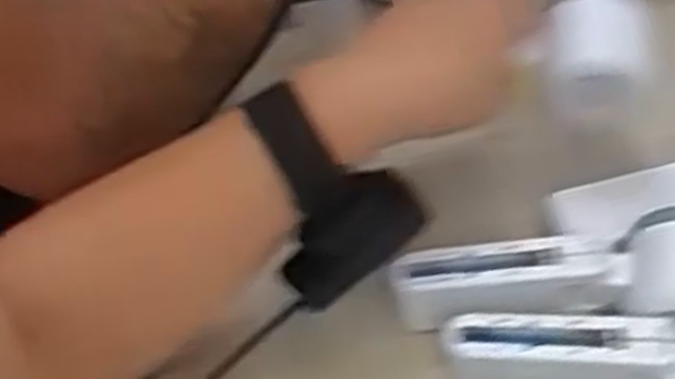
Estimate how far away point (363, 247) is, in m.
0.45
